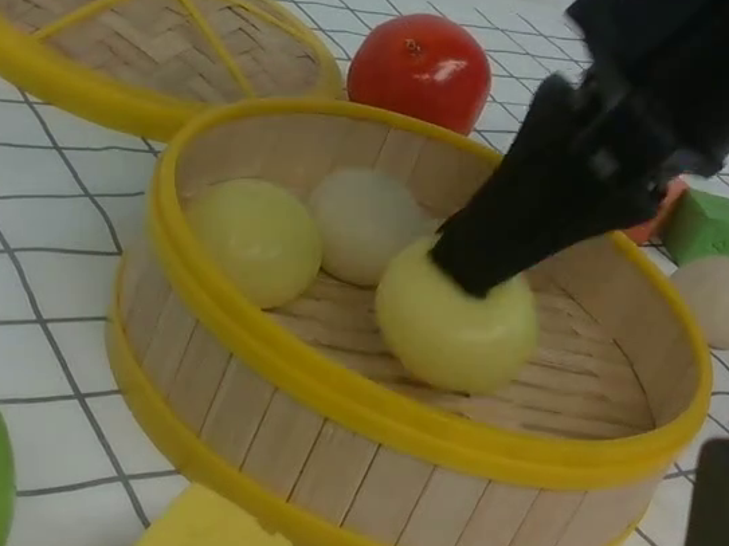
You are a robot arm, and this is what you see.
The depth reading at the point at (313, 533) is 38.5 centimetres.
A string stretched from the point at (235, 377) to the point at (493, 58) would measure 54.1 centimetres.
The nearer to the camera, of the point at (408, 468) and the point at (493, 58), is the point at (408, 468).
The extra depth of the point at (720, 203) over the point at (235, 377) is 30.6 centimetres.
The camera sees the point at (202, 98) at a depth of 58.7 centimetres.
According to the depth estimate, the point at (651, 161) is 37.9 centimetres from the camera.
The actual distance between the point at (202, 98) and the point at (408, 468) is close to 27.9 centimetres.
